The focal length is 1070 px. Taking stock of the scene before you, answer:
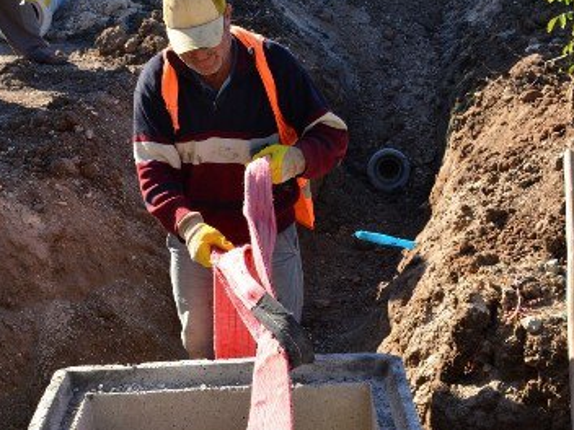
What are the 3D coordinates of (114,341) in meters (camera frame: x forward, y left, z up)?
(5.61, 0.90, -0.66)

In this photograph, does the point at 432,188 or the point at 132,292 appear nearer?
the point at 132,292

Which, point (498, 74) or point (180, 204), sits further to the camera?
point (498, 74)

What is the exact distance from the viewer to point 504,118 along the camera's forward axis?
6.45m

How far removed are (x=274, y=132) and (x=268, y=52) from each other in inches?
12.6

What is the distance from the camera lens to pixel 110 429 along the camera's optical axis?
4051 millimetres

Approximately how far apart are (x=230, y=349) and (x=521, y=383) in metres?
1.24

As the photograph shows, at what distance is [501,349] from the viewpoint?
4.47 metres

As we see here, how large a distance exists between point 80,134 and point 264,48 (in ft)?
7.85

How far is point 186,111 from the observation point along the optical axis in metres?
4.14

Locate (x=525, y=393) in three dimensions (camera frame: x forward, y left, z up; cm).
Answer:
(436, -99, -74)

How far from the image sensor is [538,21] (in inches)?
304

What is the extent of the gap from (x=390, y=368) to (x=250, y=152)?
1.01 meters

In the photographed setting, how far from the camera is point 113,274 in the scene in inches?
231

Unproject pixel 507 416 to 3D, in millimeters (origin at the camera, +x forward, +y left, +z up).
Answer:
(4380, -919, -837)

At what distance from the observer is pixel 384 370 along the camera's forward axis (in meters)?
3.93

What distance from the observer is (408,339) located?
5140 mm

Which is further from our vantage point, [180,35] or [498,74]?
[498,74]

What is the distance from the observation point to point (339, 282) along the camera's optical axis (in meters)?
6.63

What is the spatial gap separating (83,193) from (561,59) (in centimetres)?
313

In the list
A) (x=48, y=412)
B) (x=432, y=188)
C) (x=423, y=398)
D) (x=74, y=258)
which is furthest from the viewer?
(x=432, y=188)

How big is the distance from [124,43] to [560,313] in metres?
4.08

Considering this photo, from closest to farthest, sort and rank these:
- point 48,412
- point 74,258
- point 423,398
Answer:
point 48,412
point 423,398
point 74,258
